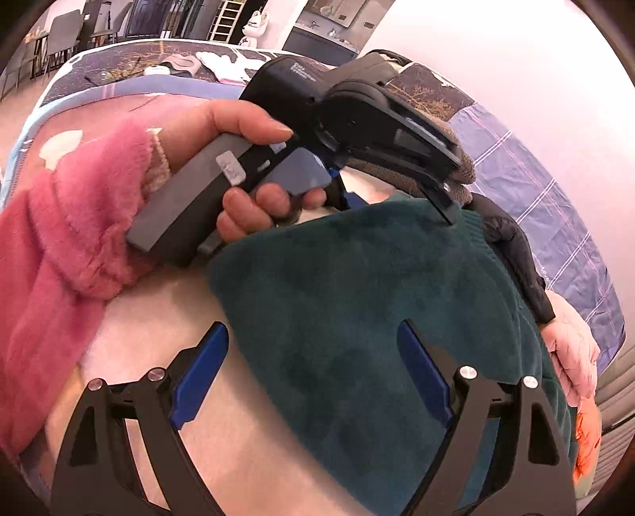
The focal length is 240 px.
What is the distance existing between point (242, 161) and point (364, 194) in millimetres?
205

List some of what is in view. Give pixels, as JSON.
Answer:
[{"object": "pink sleeve", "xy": [60, 246]}]

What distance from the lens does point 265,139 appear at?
0.360ft

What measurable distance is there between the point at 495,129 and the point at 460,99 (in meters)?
0.24

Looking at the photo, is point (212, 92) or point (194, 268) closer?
point (194, 268)

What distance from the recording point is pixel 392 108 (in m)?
0.09

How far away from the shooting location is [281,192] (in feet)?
0.41

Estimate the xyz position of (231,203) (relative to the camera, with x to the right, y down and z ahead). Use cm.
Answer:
(-4.1, -2.6, 11.7)

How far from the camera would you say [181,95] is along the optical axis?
0.936 ft

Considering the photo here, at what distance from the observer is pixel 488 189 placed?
801mm

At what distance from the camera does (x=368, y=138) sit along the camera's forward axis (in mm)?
106

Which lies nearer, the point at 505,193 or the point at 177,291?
the point at 177,291

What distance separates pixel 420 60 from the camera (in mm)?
1018

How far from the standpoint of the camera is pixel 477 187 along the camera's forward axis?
2.685ft

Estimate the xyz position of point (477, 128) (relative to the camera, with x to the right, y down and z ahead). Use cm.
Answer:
(76.5, -58.6, 83.1)

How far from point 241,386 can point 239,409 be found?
1.3 centimetres

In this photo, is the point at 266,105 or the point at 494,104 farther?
the point at 494,104

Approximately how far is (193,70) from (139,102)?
18.7 cm
